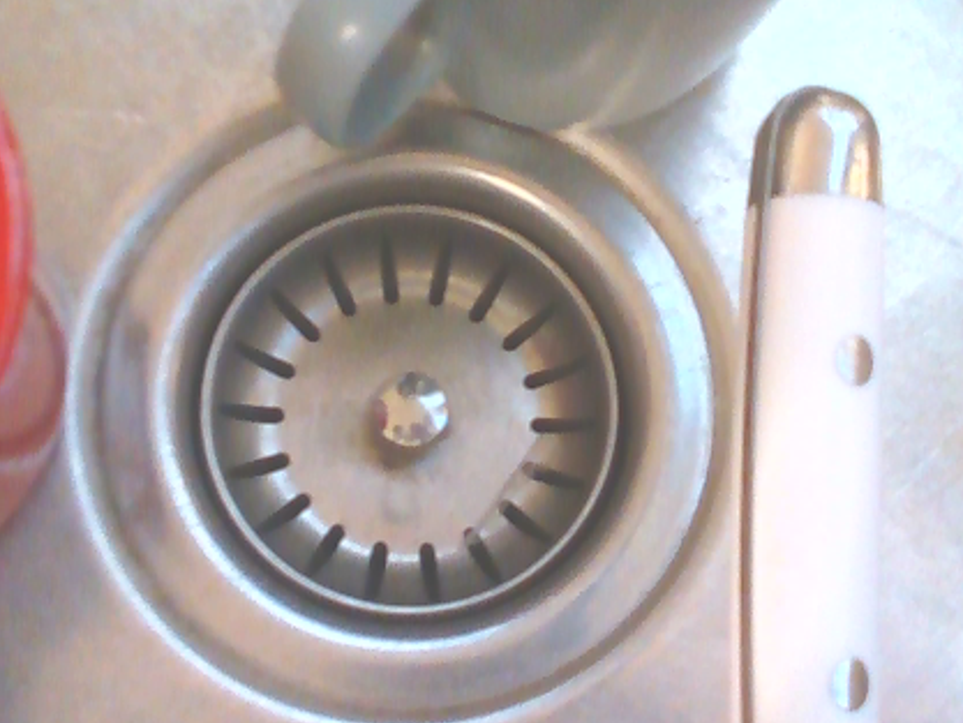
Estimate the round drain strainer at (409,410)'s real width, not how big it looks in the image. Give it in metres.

0.079 m.

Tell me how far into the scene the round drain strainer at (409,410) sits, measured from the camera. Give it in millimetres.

275 mm.

